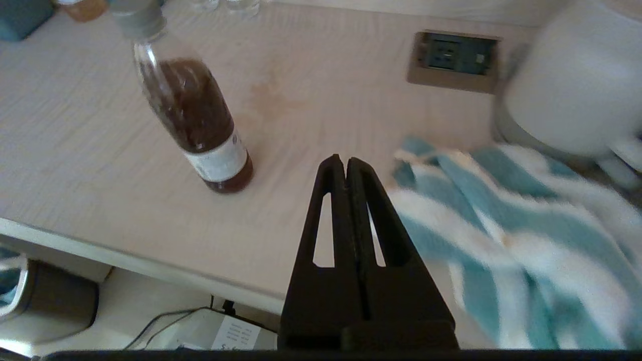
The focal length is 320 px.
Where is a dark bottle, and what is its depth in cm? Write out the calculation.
Pixel: (181, 89)
Opposite edges: (154, 111), (211, 73)
Apparent size = sqrt((211 - 154)**2 + (111 - 73)**2) = 69 px
Physical size ~ 5.8 cm
Depth = focal length * physical size / apparent size = 320 * 5.8 / 69 = 26.9 cm
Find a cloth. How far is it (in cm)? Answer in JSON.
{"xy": [533, 232], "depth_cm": 28.6}
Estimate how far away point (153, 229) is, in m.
0.39
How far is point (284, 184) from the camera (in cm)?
40.9
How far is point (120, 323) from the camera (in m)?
1.07
